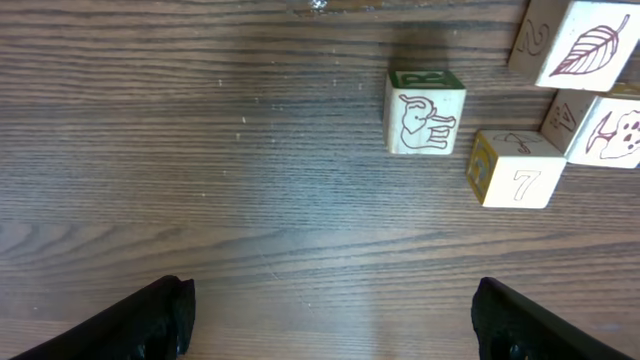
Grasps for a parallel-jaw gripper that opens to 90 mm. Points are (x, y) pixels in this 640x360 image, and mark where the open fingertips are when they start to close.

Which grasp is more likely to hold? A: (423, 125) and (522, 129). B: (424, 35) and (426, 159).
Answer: B

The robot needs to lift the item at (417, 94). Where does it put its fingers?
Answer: [[362, 103], [471, 105]]

